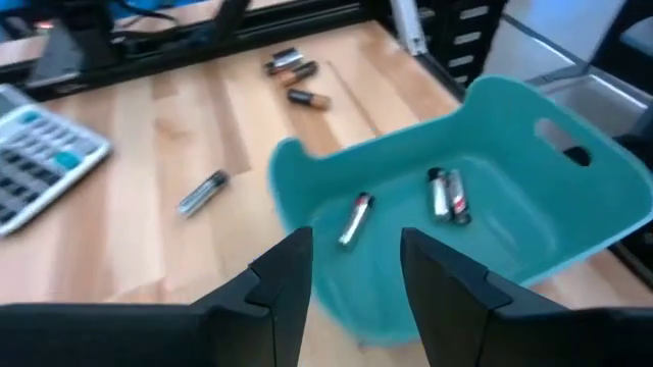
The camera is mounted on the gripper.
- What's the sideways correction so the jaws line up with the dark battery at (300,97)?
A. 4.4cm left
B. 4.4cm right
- A. 4.4cm left
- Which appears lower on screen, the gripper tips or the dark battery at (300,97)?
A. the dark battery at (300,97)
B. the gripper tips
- B. the gripper tips
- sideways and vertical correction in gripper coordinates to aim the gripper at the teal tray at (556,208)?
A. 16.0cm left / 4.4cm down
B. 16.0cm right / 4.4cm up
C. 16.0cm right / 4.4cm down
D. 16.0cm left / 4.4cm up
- C. 16.0cm right / 4.4cm down
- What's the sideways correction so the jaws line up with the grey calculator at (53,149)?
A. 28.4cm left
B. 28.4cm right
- A. 28.4cm left
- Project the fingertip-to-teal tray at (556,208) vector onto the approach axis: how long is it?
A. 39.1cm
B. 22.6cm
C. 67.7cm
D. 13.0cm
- D. 13.0cm
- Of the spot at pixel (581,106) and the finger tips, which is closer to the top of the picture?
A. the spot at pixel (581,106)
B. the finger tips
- A. the spot at pixel (581,106)
